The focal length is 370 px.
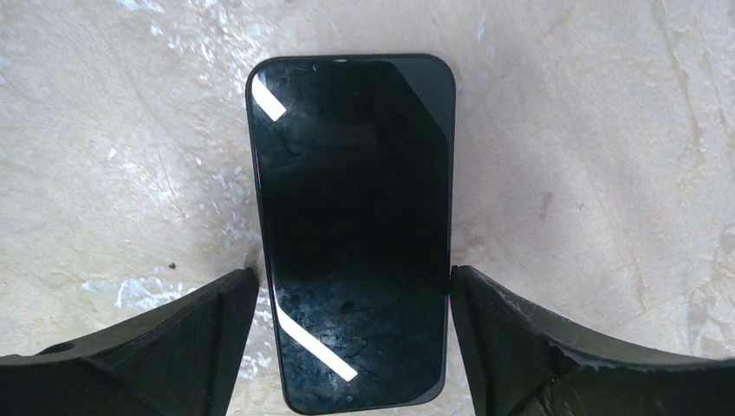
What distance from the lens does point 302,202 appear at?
13.5cm

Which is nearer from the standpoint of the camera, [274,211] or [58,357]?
[58,357]

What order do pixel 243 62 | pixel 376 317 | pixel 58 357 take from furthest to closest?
pixel 376 317 → pixel 243 62 → pixel 58 357

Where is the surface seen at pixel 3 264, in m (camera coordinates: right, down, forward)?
(-0.141, 0.020, 0.141)

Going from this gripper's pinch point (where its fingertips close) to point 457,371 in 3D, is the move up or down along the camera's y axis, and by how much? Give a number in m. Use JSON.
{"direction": "down", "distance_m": 0.051}

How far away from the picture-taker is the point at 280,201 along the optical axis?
134 mm

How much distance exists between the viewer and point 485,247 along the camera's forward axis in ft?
0.514

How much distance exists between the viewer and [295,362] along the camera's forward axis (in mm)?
154

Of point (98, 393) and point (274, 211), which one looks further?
point (274, 211)

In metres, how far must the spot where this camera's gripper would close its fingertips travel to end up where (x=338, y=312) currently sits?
0.017

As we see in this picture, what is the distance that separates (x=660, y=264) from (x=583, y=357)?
14.2cm

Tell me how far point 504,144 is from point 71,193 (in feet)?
0.533

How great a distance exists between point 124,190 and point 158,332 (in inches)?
3.07

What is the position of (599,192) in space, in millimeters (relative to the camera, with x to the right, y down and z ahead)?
(94, -8, 154)

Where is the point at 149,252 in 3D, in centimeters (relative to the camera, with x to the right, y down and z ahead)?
(-8.7, 1.6, 14.4)

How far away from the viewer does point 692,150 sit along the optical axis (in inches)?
5.95

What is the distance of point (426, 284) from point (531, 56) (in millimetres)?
94

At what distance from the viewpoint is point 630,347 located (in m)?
0.071

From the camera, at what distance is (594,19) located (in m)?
0.132

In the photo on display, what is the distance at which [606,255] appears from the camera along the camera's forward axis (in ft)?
0.536

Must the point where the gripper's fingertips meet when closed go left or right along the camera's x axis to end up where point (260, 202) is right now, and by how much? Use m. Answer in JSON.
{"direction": "left", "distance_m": 0.033}

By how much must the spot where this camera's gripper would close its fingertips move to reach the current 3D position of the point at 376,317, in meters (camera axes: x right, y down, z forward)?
(0.009, 0.018, 0.004)

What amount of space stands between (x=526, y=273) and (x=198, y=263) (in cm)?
13.8

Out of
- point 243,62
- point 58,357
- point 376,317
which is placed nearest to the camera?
point 58,357

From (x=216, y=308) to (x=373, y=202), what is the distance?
2.49 inches

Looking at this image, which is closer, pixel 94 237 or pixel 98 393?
pixel 98 393

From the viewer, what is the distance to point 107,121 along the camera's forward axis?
0.128 m
